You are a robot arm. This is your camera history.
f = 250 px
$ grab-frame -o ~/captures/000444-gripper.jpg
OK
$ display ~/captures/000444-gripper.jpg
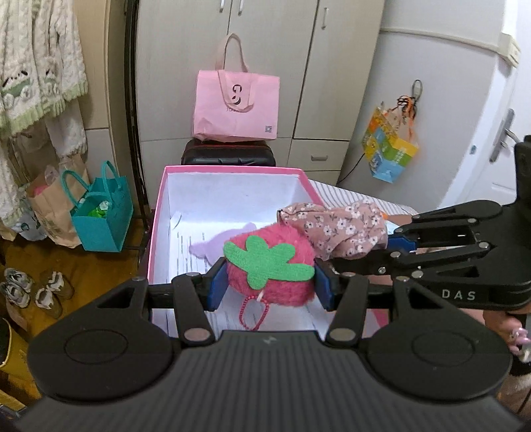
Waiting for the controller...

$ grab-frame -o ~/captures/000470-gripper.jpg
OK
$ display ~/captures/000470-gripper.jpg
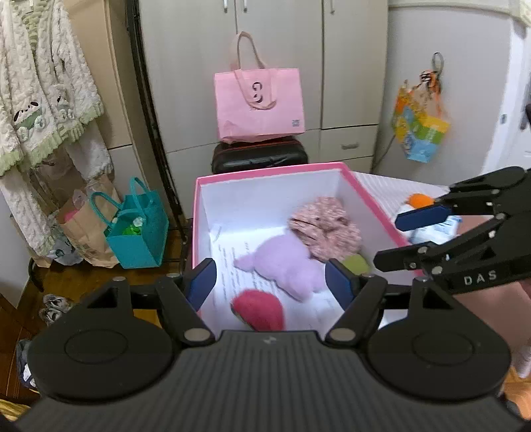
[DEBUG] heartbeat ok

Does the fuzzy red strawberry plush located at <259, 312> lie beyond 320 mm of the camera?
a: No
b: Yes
a

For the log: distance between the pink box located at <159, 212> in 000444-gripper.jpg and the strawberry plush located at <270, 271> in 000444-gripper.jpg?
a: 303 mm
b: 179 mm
b

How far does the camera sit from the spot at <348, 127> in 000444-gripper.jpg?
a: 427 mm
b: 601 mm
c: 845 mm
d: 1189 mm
d

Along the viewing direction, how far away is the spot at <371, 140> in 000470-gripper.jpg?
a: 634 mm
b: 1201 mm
b

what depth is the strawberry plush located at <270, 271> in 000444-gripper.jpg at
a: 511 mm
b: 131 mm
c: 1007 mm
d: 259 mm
b

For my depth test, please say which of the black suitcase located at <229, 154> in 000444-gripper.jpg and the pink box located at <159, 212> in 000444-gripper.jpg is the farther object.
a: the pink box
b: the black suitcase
b

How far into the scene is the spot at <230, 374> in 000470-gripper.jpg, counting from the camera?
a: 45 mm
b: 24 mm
a

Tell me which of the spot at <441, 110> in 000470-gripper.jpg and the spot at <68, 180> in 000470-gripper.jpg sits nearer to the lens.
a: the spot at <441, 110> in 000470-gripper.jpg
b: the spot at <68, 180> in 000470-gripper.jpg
a

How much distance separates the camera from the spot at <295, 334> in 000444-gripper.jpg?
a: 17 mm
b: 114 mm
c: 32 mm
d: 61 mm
d

